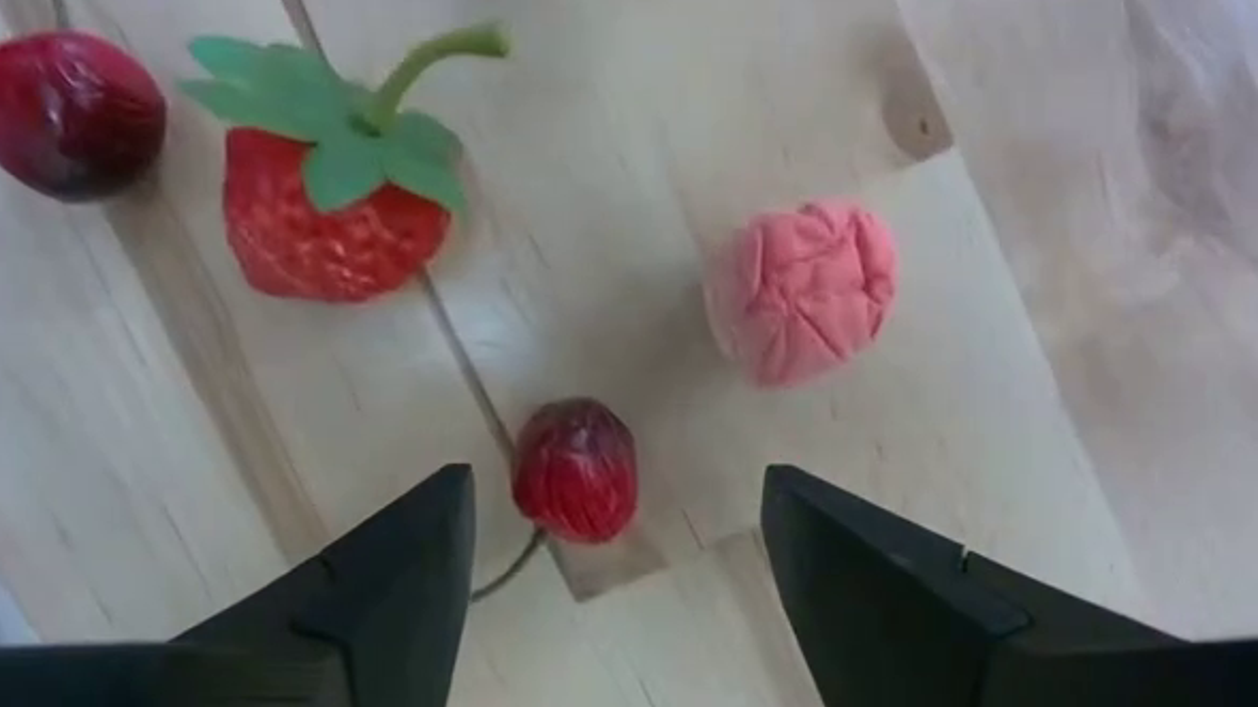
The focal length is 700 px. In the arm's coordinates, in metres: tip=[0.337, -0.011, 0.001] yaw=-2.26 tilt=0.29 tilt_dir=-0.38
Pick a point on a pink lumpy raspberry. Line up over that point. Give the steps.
Pink lumpy raspberry: pixel (804, 287)
Spot straight below the gripper: (640, 496)
Offset right in the picture: about 0.021 m
Offset up in the picture: about 0.033 m
Picture right, in the arm's axes = (cos(yaw), sin(yaw)) = (cos(-2.26), sin(-2.26)) = (-0.636, -0.772)
Picture up, in the arm's axes = (-sin(yaw), cos(yaw)) = (0.772, -0.636)
Move = offset right * picture right + offset up * picture up = 0.021 * (-0.636, -0.772) + 0.033 * (0.772, -0.636) = (0.012, -0.037) m
Goal = tip + move = (0.337, -0.011) + (0.012, -0.037) = (0.349, -0.048) m
Length of the move = sqrt(0.012^2 + (-0.037)^2) = 0.039 m
Lined up before the move (within 0.02 m)? 0.039 >= 0.02, so no
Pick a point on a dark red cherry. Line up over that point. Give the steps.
Dark red cherry: pixel (575, 468)
Spot straight below the gripper: (640, 496)
Offset right in the picture: about -0.011 m
Offset up in the picture: about 0.005 m
Picture right, in the arm's axes = (cos(yaw), sin(yaw)) = (cos(-2.26), sin(-2.26)) = (-0.636, -0.772)
Picture up, in the arm's axes = (-sin(yaw), cos(yaw)) = (0.772, -0.636)
Move = offset right * picture right + offset up * picture up = -0.011 * (-0.636, -0.772) + 0.005 * (0.772, -0.636) = (0.011, 0.005) m
Goal = tip + move = (0.337, -0.011) + (0.011, 0.005) = (0.348, -0.006) m
Length of the move = sqrt(0.011^2 + 0.005^2) = 0.012 m
Lined up before the move (within 0.02 m)? 0.012 < 0.02, so yes
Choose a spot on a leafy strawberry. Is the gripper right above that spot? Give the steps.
Leafy strawberry: pixel (329, 197)
Spot straight below the gripper: (640, 496)
Offset right in the picture: about -0.038 m
Offset up in the picture: about 0.043 m
Picture right, in the arm's axes = (cos(yaw), sin(yaw)) = (cos(-2.26), sin(-2.26)) = (-0.636, -0.772)
Picture up, in the arm's axes = (-sin(yaw), cos(yaw)) = (0.772, -0.636)
Move = offset right * picture right + offset up * picture up = -0.038 * (-0.636, -0.772) + 0.043 * (0.772, -0.636) = (0.057, 0.002) m
Goal = tip + move = (0.337, -0.011) + (0.057, 0.002) = (0.394, -0.009) m
Length of the move = sqrt(0.057^2 + 0.002^2) = 0.057 m
Lined up (within 0.02 m)? 0.057 >= 0.02, so no
